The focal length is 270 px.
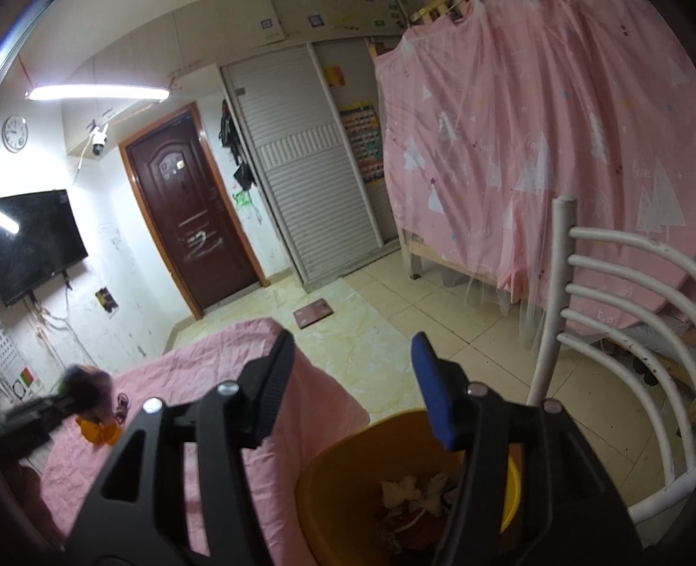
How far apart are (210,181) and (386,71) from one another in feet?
6.44

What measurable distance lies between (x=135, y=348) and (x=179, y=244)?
46.64 inches

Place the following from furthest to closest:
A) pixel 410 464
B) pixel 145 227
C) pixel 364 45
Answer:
pixel 145 227 > pixel 364 45 > pixel 410 464

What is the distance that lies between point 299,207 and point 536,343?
1813 millimetres

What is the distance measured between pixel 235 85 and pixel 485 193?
1900mm

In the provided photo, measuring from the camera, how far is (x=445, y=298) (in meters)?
1.56

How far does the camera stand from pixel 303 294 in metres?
2.25

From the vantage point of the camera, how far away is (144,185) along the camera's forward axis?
6.525 feet

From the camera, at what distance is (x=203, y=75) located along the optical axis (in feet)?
4.73

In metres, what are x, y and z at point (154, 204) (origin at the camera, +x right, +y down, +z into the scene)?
(-2.003, -0.702, 2.092)

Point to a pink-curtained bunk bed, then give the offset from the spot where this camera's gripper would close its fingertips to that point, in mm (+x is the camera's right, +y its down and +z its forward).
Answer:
(544, 153), offset (661, -456, 550)

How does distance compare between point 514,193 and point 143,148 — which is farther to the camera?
point 143,148

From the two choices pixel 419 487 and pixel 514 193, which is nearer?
pixel 419 487

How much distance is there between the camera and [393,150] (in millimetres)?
1493

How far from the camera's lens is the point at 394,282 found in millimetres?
1936

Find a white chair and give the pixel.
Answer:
(609, 331)

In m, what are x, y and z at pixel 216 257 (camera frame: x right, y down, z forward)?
(-1.404, -0.175, 2.509)

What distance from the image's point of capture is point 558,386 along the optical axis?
758mm

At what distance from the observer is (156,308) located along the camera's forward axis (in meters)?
2.18
